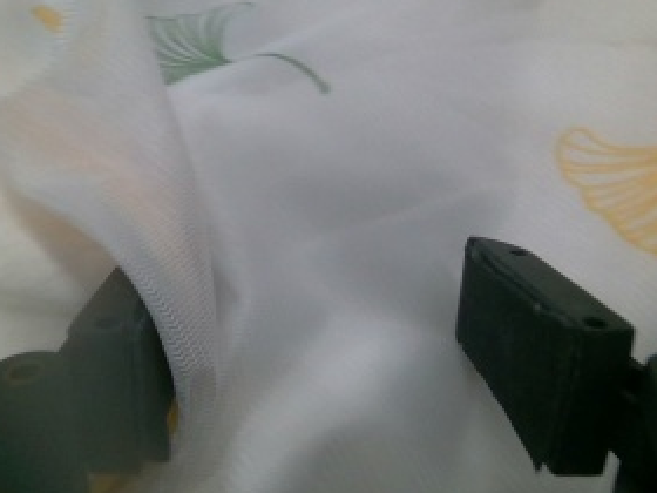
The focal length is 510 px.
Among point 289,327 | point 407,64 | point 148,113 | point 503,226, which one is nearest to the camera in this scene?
point 148,113

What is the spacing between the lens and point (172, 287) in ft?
0.281

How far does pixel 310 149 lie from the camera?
16.4 cm

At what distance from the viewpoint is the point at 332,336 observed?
128mm

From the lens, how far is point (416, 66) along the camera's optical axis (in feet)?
0.613

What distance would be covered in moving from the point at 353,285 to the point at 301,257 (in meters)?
0.016

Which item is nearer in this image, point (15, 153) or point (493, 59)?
point (15, 153)

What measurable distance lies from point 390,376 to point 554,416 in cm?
4.5

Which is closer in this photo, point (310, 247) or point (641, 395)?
point (641, 395)

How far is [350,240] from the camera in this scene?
0.497 feet

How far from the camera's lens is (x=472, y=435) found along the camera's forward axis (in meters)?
0.119

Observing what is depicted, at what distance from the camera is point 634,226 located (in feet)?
0.558

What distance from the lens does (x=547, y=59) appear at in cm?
19.6

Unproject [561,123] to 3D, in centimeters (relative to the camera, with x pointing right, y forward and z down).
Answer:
(8.0, 18.3, -4.2)

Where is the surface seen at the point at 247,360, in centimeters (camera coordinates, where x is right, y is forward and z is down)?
(-1.9, 11.8, 2.6)

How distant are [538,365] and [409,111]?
113 millimetres

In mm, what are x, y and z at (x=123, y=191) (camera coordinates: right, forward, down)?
(-38, 90, -10)

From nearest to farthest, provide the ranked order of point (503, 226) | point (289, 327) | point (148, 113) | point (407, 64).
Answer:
point (148, 113) < point (289, 327) < point (503, 226) < point (407, 64)

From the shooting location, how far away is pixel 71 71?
102mm

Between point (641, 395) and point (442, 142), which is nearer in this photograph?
point (641, 395)

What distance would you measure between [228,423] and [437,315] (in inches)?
2.43

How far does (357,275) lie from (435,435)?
1.82 inches

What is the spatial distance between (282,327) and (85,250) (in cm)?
5.0
